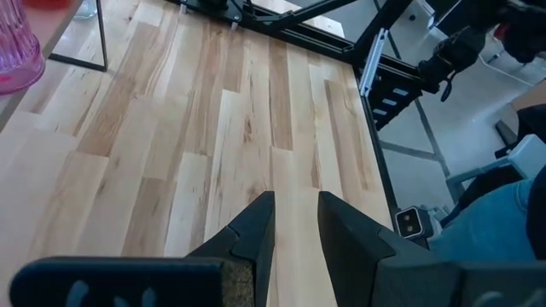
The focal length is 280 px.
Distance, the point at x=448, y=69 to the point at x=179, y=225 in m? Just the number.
0.753

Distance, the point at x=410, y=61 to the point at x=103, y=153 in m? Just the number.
3.183

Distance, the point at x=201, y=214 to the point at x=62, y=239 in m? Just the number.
0.148

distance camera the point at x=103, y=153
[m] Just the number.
0.354

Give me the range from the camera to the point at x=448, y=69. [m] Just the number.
0.718

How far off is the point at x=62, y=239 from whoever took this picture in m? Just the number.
0.290

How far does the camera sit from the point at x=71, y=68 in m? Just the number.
0.398

